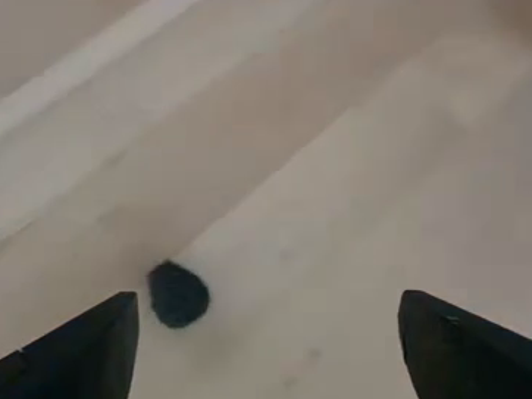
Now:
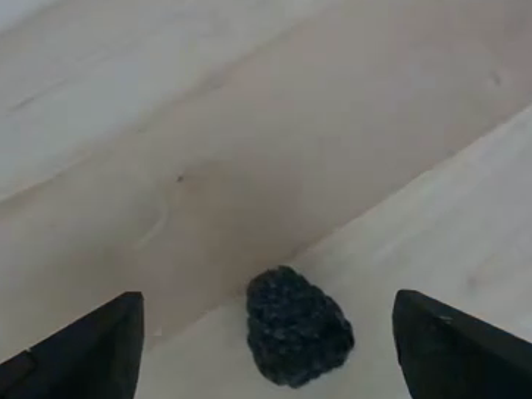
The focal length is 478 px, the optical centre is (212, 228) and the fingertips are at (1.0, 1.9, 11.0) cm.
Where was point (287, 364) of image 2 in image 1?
[174, 315]
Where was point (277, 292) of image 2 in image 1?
[165, 275]
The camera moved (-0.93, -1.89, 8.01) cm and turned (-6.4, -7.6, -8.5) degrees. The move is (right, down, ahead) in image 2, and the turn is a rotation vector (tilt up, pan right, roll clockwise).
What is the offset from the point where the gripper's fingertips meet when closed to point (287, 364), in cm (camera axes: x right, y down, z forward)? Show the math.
In image 1: (174, 315)
Lens distortion: small
Corrected for the turn = (174, 315) rotated by (6.4, 7.6, 8.5) degrees = (229, 259)
Disparity in y = 259 − 364 = -105 px
Pixels from centre = 259 − 228 = 31 px
Depth = (focal length × move down − pixels from centre × move ahead) ÷ disparity = (478 × (-1.89) − 31 × 8.01) ÷ (-105) = (-903.42 − 248.31) ÷ (-105) = -1151.73 ÷ (-105) = 11.0 cm
Right of the camera = (x − centre x) × depth ÷ focal length = (287 − 212) × 11.0 ÷ 478 = 1.7 cm
Down from the camera = (y − centre y) × depth ÷ focal length = (364 − 228) × 11.0 ÷ 478 = 3.1 cm
From the fingertips = (right, down, depth) − fingertips = (1.7, 3.1, 11.0) − (1.0, 1.9, 11.0) = (0.7, 1.2, 0.0) cm
Between the fingers? maybe
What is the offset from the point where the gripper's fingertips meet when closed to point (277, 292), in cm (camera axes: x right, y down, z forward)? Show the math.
In image 1: (165, 275)
Lens distortion: small
Corrected for the turn = (165, 275) rotated by (6.4, 7.6, 8.5) degrees = (226, 219)
Disparity in y = 219 − 292 = -73 px
Pixels from centre = 219 − 228 = -9 px
Depth = (focal length × move down − pixels from centre × move ahead) ÷ disparity = (478 × (-1.89) − (-9) × 8.01) ÷ (-73) = (-903.42 − (-72.09)) ÷ (-73) = -831.33 ÷ (-73) = 11.4 cm
Right of the camera = (x − centre x) × depth ÷ focal length = (277 − 212) × 11.4 ÷ 478 = 1.6 cm
Down from the camera = (y − centre y) × depth ÷ focal length = (292 − 228) × 11.4 ÷ 478 = 1.5 cm
From the fingertips = (right, down, depth) − fingertips = (1.6, 1.5, 11.4) − (1.0, 1.9, 11.0) = (0.6, -0.4, 0.4) cm
Between the fingers? maybe
